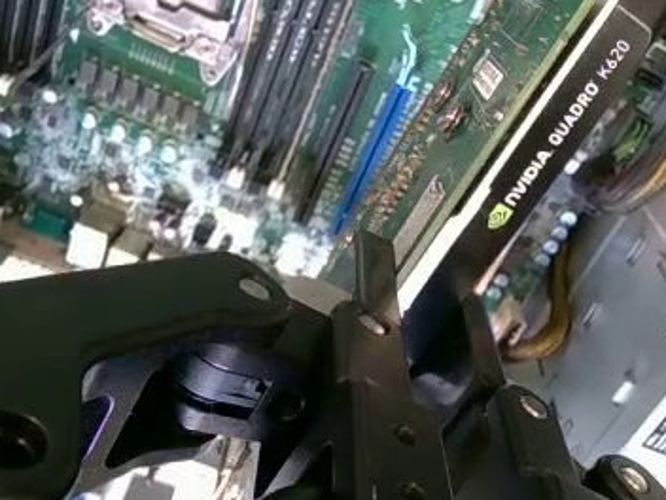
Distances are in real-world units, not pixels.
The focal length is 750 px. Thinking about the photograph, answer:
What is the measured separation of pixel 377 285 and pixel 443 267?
0.020 m

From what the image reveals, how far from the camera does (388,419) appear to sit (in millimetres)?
91

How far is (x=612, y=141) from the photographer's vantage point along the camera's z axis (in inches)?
13.77

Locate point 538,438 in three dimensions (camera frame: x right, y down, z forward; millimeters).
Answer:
(31, 28, 110)

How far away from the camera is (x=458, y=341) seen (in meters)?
0.138

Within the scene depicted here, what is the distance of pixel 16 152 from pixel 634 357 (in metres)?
0.322

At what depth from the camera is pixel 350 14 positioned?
360 millimetres

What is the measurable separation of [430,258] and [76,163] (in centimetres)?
30.5

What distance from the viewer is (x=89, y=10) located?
0.367 meters

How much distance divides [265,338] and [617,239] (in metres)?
0.295

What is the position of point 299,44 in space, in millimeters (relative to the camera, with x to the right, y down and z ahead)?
(-15, -97, 367)

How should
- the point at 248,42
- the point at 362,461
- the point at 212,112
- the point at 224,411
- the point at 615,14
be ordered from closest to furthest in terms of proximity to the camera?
the point at 362,461
the point at 224,411
the point at 615,14
the point at 248,42
the point at 212,112

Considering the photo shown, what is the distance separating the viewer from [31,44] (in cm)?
37.6

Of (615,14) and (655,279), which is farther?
(655,279)

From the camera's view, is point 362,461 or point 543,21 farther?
point 543,21

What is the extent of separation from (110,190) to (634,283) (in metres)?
0.269

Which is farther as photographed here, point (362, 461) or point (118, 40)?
point (118, 40)

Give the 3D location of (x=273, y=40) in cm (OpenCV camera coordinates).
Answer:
(-2.8, -9.8, 36.7)

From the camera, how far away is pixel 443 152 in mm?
167

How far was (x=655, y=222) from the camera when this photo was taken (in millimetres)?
335

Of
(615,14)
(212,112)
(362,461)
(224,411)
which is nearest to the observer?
(362,461)

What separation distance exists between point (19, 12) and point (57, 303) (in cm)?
32.6

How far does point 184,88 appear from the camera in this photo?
1.252ft
